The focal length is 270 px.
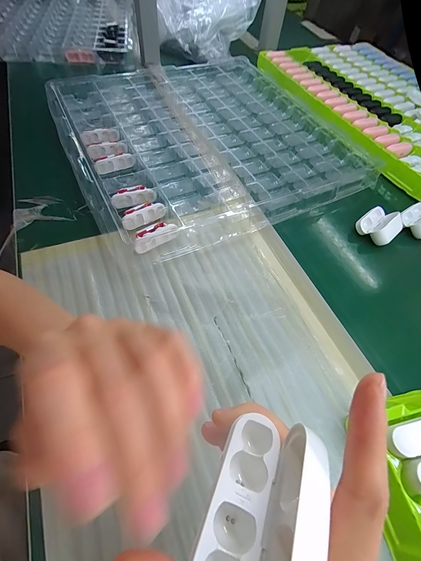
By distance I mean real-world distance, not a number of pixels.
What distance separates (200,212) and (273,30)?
2.297ft

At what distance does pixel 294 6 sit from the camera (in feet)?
5.609

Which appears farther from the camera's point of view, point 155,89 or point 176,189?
point 155,89

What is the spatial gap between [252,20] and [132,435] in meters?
0.984

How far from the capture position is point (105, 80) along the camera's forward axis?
55.7 centimetres

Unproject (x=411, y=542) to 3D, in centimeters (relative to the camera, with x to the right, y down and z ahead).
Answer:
(15.2, 19.8, 20.3)

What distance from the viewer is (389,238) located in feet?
1.295

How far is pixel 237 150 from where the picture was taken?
0.502 meters

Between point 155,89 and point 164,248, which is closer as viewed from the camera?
point 164,248

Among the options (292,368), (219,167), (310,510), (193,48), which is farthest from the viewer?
(193,48)

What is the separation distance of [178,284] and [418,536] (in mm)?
299

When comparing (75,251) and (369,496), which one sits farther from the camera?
(75,251)

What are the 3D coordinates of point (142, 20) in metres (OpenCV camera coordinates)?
(-0.154, -0.592, 0.612)

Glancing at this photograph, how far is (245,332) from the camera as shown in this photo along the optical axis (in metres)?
0.305

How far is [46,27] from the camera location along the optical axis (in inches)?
28.29

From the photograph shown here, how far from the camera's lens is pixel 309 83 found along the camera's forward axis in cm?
64.5

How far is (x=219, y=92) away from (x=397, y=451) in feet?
2.307

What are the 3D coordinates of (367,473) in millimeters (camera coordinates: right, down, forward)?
(55, 68, 95)

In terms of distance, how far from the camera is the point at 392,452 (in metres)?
0.220

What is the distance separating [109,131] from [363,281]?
1.580ft

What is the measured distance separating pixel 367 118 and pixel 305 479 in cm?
69.1

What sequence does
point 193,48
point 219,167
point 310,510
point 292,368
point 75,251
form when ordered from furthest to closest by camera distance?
point 193,48 > point 219,167 > point 75,251 > point 292,368 > point 310,510

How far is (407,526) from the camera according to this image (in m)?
0.206
